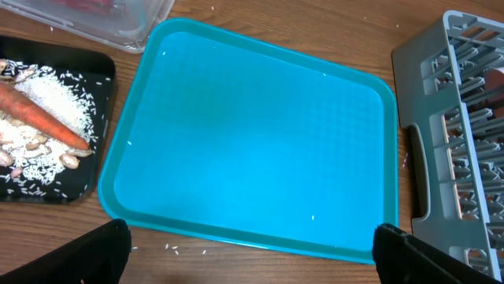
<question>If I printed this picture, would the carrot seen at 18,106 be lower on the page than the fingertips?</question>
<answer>No.</answer>
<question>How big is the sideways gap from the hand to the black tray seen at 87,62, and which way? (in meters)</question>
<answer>Close to 0.21 m to the left.</answer>
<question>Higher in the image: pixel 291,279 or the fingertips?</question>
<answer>In the image, the fingertips appear higher than pixel 291,279.</answer>
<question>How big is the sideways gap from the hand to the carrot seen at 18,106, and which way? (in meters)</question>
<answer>Close to 0.27 m to the left.</answer>
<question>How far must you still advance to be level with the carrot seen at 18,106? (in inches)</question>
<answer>8 in in the pointing direction.</answer>
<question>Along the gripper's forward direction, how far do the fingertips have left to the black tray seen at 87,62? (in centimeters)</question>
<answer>27 cm ahead.</answer>
